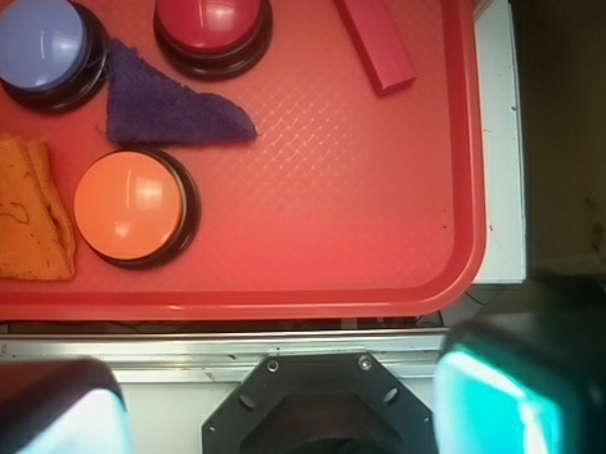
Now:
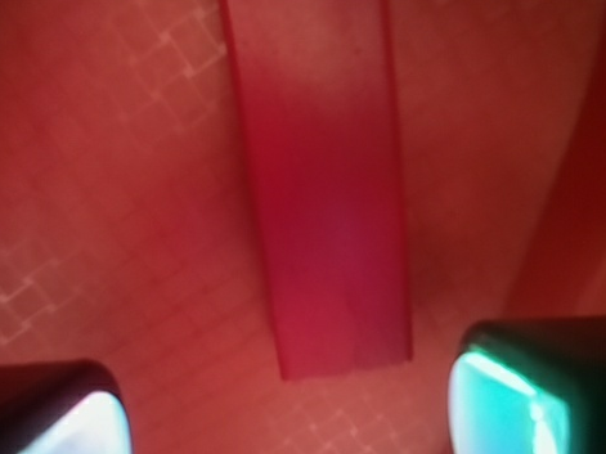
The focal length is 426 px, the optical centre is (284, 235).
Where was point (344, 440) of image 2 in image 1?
[413, 132]
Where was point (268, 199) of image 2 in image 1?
[366, 43]
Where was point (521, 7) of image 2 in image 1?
out of view
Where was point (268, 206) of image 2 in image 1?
[367, 44]
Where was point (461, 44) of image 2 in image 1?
[403, 5]
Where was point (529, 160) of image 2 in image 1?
[435, 29]
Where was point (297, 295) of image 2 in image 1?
[381, 66]
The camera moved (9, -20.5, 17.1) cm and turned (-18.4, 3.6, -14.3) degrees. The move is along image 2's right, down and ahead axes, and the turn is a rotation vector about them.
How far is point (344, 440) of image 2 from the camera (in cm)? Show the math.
Same point in image 1: (413, 132)
Lens distortion: small
Without the rotation = (413, 132) rotated by (18.4, -3.6, 14.3) degrees = (441, 13)
Disparity in y = 13 − 440 = -427 px
Pixels from centre = 13 − 235 = -222 px
Depth = (focal length × move down − pixels from centre × move ahead) / disparity = (426 × (-20.5) − (-222) × 17.1) / (-427) = (-8733 − (-3796.2)) / (-427) = -4936.8 / (-427) = 11.6 cm
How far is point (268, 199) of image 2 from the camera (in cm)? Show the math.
Same point in image 1: (366, 43)
Lens distortion: small
Without the rotation = (366, 43) rotated by (18.4, -3.6, 14.3) degrees = (427, -119)
Disparity in y = -119 − 199 = -318 px
Pixels from centre = -119 − 235 = -354 px
Depth = (focal length × move down − pixels from centre × move ahead) / disparity = (426 × (-20.5) − (-354) × 17.1) / (-318) = (-8733 − (-6053.4)) / (-318) = -2679.6 / (-318) = 8.4 cm
